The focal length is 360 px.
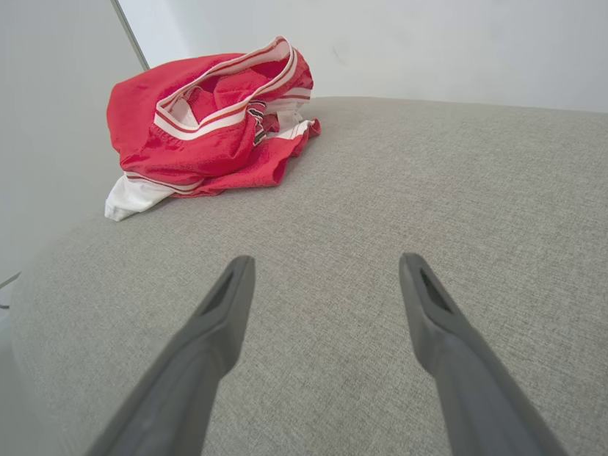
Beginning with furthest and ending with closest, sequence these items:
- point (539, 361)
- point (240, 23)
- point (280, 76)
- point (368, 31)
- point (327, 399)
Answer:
1. point (240, 23)
2. point (368, 31)
3. point (280, 76)
4. point (327, 399)
5. point (539, 361)

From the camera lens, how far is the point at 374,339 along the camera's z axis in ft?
0.56

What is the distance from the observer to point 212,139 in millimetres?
338

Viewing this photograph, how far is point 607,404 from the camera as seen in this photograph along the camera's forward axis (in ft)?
0.37

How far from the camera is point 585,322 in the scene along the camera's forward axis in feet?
0.45

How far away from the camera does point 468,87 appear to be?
21.77 inches

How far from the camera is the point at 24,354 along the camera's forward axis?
298 millimetres

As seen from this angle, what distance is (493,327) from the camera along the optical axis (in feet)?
0.49

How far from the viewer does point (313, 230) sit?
0.832ft

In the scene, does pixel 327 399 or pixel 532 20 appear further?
pixel 532 20

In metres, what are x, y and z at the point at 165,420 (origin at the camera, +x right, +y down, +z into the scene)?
(-0.024, 0.033, 0.062)

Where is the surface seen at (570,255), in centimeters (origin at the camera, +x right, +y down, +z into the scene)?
(13.2, 1.3, 16.4)

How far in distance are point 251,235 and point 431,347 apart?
0.21 meters

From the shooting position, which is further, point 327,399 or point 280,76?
point 280,76

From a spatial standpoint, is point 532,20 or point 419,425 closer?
point 419,425

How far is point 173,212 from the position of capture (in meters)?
0.36

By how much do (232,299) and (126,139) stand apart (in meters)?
0.35

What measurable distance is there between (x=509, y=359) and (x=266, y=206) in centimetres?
21.5

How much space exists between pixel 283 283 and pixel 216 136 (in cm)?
17.4

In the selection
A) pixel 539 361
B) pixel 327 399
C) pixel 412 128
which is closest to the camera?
pixel 539 361

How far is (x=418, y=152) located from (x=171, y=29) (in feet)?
3.31

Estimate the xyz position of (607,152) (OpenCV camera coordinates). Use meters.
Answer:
(0.200, -0.051, 0.218)

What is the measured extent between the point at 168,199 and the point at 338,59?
0.48 meters
